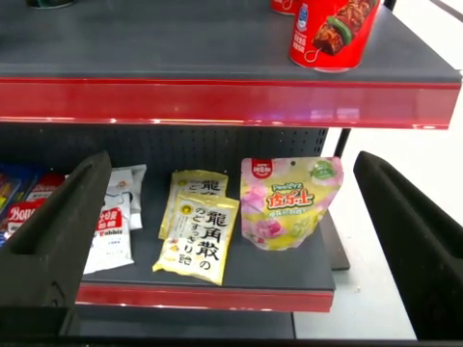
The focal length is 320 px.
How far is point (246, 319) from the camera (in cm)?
94.7
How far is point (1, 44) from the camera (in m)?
0.333
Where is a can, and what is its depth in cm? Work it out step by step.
Pixel: (333, 25)
Edges: (294, 27), (367, 38)
Apparent size = sqrt((367 - 294)^2 + (38 - 27)^2) = 74 px
Actual size: about 6.0 cm
Depth = focal length * actual size / apparent size = 320 * 6.0 / 74 = 25.9 cm
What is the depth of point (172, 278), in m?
0.590
